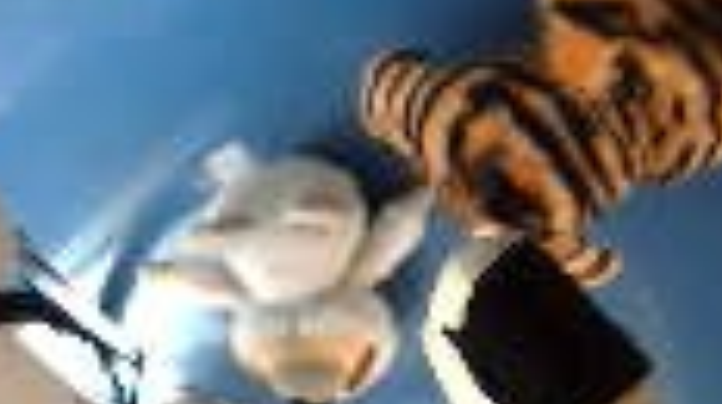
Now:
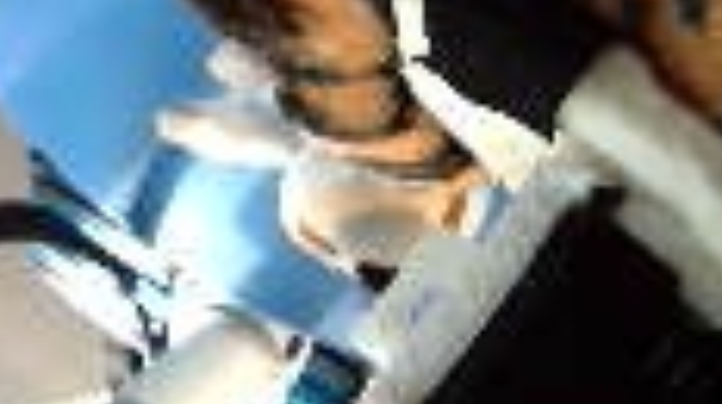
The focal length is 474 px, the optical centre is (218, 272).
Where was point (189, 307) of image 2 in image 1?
[158, 384]
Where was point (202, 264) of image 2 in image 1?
[170, 346]
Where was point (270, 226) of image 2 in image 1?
[229, 329]
